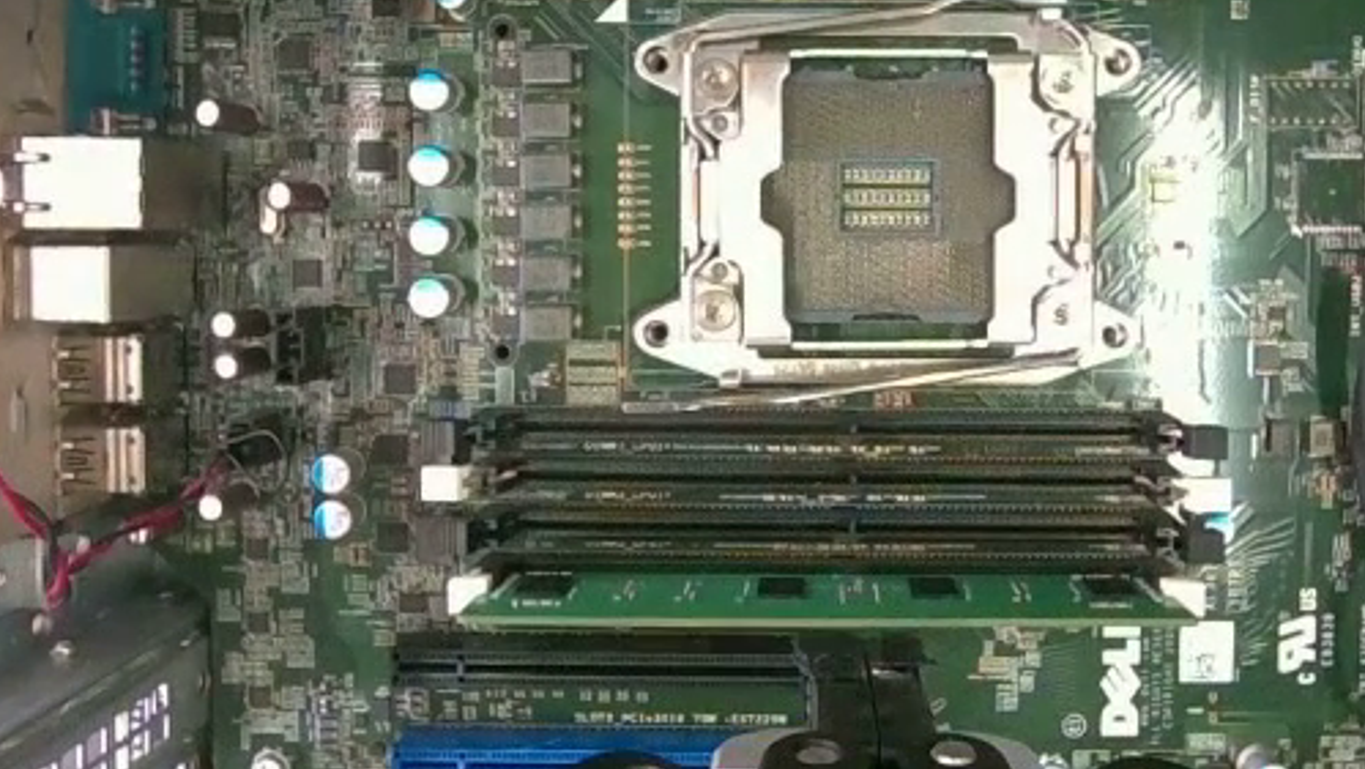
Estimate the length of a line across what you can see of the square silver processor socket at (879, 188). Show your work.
True size ≈ 8.4 cm
Endpoints: (682, 188), (1095, 188)
Size in the image = 1095 − 682 = 413 px
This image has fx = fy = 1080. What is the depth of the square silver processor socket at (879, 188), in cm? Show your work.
Depth = focal length × true size / size in the image = 1080 × 8.4 / 413 = 22.0 cm
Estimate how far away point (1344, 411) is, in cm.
22.4
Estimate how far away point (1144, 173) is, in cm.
22.2
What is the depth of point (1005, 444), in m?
0.222
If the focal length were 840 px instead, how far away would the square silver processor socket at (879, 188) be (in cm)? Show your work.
Depth = focal length × true size / size in the image = 840 × 8.4 / 413 = 17.1 cm
